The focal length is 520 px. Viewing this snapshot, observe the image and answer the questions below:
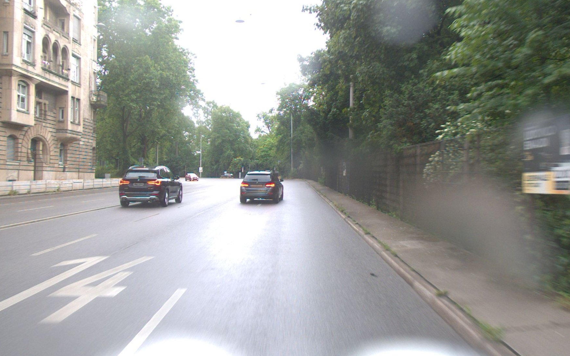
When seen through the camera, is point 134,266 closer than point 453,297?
No

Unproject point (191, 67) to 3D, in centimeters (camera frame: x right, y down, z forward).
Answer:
(-1357, -1544, 7666)

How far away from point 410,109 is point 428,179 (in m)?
3.33

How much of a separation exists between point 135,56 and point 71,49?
21.1 m

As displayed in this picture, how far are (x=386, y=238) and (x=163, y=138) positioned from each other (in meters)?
71.4

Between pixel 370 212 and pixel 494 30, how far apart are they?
8620 mm

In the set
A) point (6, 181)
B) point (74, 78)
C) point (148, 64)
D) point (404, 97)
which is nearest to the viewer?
point (404, 97)

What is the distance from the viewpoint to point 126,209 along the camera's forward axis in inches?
791

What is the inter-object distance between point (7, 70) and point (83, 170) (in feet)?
49.9

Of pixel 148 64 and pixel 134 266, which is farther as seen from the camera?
pixel 148 64

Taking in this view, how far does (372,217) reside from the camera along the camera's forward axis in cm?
1514

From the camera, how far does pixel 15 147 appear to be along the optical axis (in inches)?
1487

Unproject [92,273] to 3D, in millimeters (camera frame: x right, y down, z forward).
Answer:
(-2803, 1328, 7751)

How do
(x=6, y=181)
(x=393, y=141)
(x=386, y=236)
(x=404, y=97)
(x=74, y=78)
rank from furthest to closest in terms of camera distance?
(x=74, y=78), (x=6, y=181), (x=404, y=97), (x=393, y=141), (x=386, y=236)

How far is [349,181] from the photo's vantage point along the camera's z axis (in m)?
27.6

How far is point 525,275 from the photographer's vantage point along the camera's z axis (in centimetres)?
661

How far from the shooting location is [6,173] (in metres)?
36.0

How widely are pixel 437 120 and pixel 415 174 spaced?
106 inches

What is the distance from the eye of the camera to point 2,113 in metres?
35.5

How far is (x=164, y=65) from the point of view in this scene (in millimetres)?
64744

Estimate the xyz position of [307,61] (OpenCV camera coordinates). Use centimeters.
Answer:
(147, -724, 3396)

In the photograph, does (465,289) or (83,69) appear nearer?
(465,289)

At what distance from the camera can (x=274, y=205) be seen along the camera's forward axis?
22.3 m
